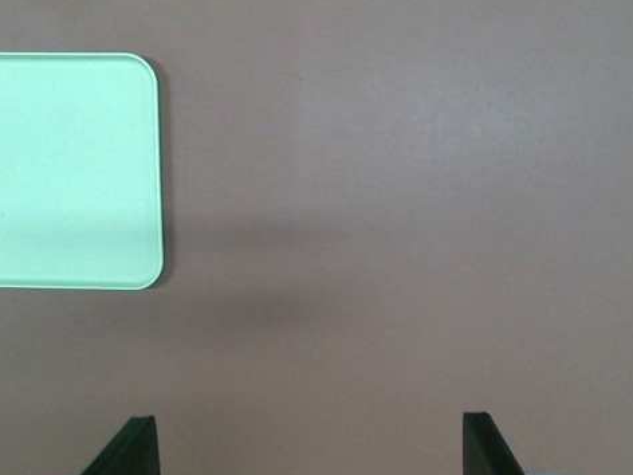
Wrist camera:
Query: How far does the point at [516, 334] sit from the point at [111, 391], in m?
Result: 0.491
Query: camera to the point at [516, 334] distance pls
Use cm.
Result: 59.3
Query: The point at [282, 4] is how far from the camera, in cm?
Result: 56.1
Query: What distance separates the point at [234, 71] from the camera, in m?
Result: 0.577
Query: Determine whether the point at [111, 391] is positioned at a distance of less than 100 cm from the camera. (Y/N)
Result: Y
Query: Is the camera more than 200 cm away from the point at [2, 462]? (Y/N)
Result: N
